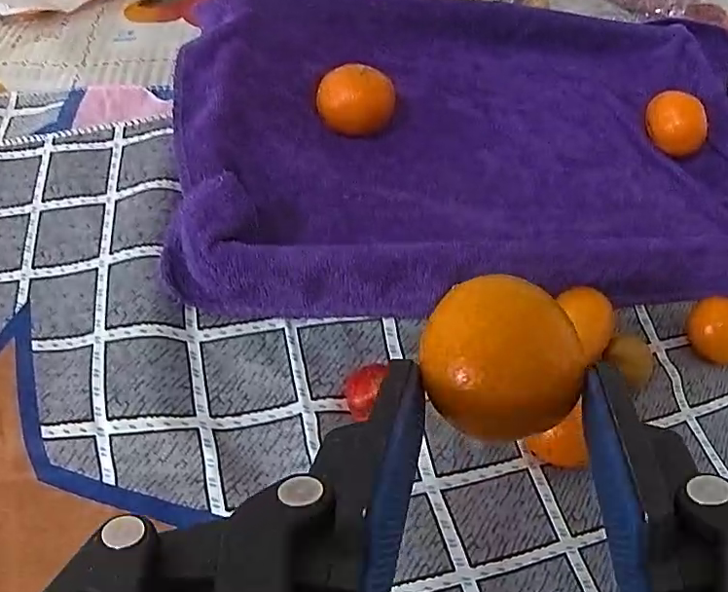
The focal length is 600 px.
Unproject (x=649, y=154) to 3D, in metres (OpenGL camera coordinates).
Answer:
(0.172, 0.085, -0.328)

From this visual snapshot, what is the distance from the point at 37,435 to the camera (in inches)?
8.07

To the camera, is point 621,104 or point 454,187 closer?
point 454,187

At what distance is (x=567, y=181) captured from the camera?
1.021 ft

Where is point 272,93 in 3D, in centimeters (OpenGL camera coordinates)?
(-5.1, 10.3, -30.1)

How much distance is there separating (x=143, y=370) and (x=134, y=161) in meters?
0.116

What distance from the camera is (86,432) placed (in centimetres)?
20.9

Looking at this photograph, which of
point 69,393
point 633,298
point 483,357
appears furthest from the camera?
point 633,298

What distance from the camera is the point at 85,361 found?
0.224m

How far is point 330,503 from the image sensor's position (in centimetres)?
7.8

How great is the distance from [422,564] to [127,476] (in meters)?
0.111

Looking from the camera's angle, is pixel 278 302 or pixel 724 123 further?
pixel 724 123

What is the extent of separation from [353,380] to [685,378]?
156mm

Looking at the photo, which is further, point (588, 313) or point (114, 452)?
point (588, 313)

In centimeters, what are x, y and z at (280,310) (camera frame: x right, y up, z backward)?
(-3.4, -0.6, -24.3)

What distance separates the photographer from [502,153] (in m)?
0.317

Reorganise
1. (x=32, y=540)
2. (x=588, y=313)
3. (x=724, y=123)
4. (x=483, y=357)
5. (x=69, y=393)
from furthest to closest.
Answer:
(x=724, y=123)
(x=588, y=313)
(x=69, y=393)
(x=32, y=540)
(x=483, y=357)

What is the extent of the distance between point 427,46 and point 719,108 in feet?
0.664

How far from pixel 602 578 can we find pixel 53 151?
0.322 metres

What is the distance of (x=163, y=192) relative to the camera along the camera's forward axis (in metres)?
0.270

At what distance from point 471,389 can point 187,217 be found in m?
0.153

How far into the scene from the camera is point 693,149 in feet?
1.035

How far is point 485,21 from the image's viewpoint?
0.357 m
